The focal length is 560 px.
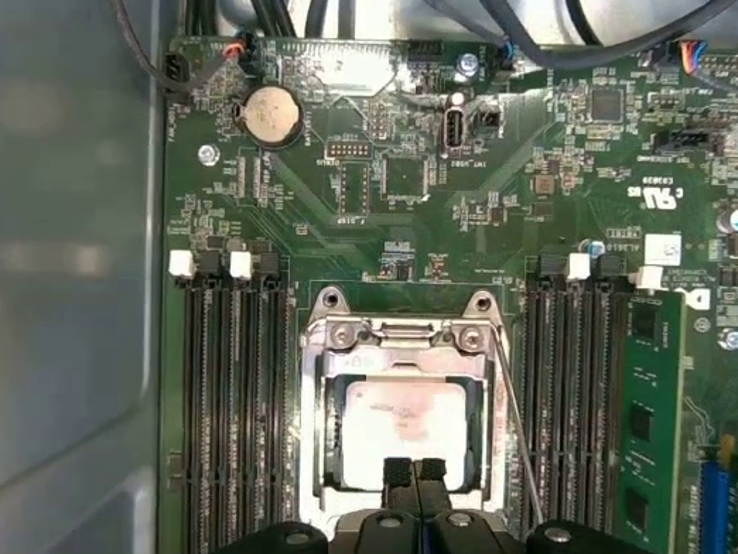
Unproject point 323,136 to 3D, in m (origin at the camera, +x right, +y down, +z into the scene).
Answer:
(-0.017, -0.052, 0.206)

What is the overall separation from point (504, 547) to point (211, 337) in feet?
0.445

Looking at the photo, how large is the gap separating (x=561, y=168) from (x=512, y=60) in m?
0.044

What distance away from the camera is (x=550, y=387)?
8.05 inches

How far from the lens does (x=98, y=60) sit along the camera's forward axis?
164 millimetres

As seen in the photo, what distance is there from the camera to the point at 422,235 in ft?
0.674

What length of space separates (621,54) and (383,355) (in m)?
0.136

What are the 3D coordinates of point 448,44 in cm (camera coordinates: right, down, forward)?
(2.9, -8.6, 20.4)

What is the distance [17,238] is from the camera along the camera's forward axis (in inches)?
5.21

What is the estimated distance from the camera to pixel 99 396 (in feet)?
0.566

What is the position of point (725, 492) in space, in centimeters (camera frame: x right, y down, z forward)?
(12.6, 7.6, 19.4)

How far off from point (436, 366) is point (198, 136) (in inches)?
4.74

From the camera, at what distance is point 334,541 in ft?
0.374

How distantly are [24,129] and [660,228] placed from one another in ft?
0.664

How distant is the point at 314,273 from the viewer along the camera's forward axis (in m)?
0.207

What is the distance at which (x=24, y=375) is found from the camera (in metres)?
0.136

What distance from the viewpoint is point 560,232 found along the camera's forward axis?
0.670ft

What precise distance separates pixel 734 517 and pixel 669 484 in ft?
0.134

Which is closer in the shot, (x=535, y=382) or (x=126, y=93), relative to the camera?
(x=126, y=93)

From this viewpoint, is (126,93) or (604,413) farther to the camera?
(604,413)
